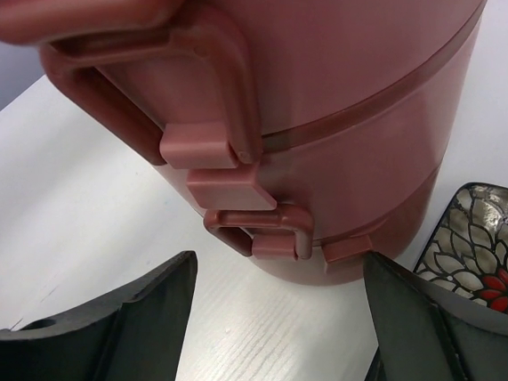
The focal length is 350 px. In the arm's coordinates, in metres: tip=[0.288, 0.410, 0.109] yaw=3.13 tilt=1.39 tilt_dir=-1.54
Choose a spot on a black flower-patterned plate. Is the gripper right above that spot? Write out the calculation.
Black flower-patterned plate: at (494, 251)
Going straight down, the gripper lands at: (278, 260)
Error right in the picture ≈ 0.110 m
Error up in the picture ≈ 0.024 m
Picture right, in the arm's axes = (cos(yaw), sin(yaw)) = (cos(3.13), sin(3.13)) = (-1.000, 0.012)
Picture up, in the arm's axes = (-sin(yaw), cos(yaw)) = (-0.012, -1.000)
Move = error right × picture right + error up × picture up = 0.110 × (-1.000, 0.012) + 0.024 × (-0.012, -1.000) = (-0.110, -0.023) m
Target = tip + move = (0.288, 0.410) + (-0.110, -0.023) = (0.178, 0.387) m
Distance to move = √((-0.110)² + (-0.023)²) = 0.112 m
Lined up (within 0.02 m)? 0.112 ≥ 0.02, so no
